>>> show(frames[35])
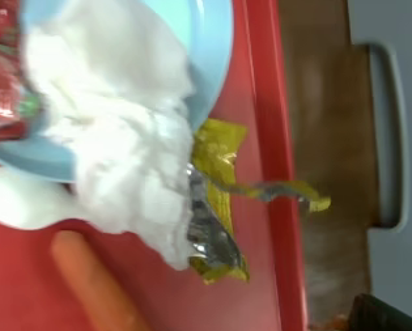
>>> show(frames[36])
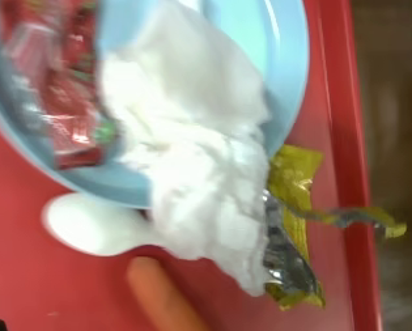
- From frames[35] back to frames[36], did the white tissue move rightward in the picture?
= yes
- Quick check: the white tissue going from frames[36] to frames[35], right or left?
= left
